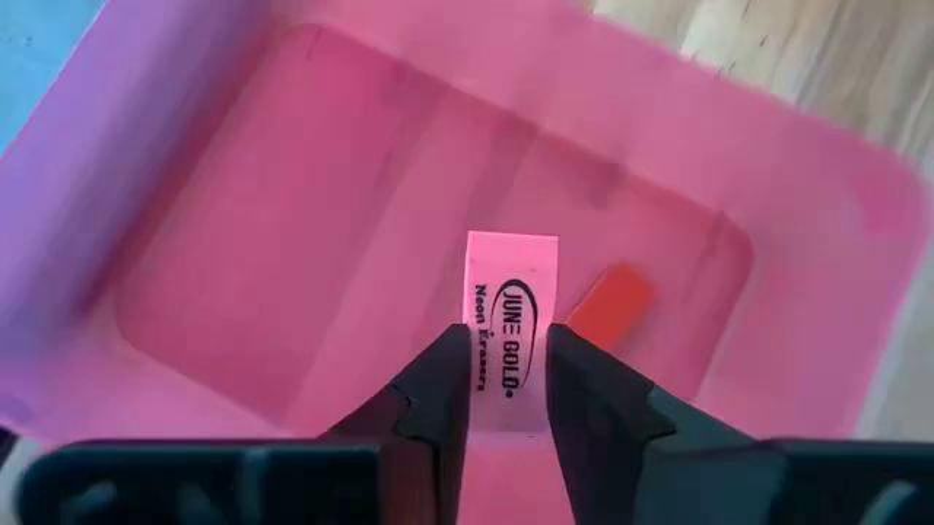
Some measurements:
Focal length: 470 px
Nudging the red eraser @ <613, 304> sideways with fingers on its right side in the camera's view: away from the gripper or toward the gripper?
A) away from the gripper B) toward the gripper
Answer: B
Which of the red eraser @ <613, 304> or the pink eraser @ <512, 315> could the wrist camera touch with a shorter straight move?
A) the red eraser B) the pink eraser
Answer: B
